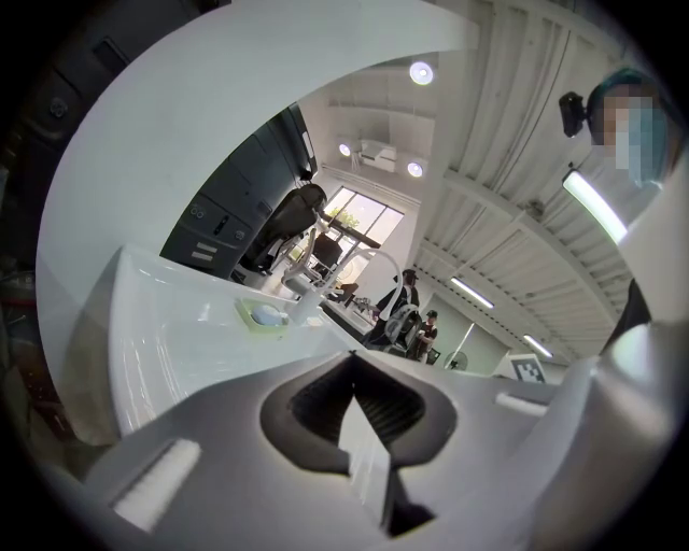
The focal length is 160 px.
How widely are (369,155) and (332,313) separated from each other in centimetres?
564.4

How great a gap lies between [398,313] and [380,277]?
135.84 inches

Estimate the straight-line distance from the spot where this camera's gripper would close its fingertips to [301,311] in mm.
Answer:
390

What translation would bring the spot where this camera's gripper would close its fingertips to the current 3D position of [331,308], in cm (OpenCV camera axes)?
(-13.7, 22.2, 121.3)

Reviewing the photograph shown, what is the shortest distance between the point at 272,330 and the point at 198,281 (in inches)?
7.66

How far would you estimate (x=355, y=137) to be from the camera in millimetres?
4644

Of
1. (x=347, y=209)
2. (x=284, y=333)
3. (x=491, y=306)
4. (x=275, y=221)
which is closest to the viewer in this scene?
(x=284, y=333)

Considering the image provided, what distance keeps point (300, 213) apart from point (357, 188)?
574.6cm

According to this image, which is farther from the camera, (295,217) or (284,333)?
(295,217)

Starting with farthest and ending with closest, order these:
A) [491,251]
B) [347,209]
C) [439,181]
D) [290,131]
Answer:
[347,209] > [491,251] > [439,181] > [290,131]

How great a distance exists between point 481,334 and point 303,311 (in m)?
5.453

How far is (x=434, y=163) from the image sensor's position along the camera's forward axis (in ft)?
4.926

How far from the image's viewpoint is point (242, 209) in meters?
0.551

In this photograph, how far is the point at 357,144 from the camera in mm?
4931

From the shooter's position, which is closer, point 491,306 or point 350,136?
point 491,306

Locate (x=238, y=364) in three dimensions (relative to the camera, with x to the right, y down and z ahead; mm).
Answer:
(-199, 164, 244)

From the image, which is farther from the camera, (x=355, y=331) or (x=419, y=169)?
(x=419, y=169)

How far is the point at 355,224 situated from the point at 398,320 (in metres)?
4.991

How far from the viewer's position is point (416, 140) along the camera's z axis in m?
3.511

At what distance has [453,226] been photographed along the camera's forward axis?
2.509 meters

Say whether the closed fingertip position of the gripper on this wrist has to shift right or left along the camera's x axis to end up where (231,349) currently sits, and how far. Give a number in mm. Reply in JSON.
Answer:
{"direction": "left", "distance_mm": 214}

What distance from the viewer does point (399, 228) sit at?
513.4 centimetres

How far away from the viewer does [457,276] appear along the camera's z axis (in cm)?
361.5

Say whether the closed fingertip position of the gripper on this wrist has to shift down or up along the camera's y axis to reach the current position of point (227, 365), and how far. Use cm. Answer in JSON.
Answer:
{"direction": "down", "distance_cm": 9.8}

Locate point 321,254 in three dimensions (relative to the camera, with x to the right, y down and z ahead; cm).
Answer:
(-48.1, -39.4, 304.7)

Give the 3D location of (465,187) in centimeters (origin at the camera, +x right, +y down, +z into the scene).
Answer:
(141.8, -104.5, 154.6)

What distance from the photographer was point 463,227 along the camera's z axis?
235.9cm
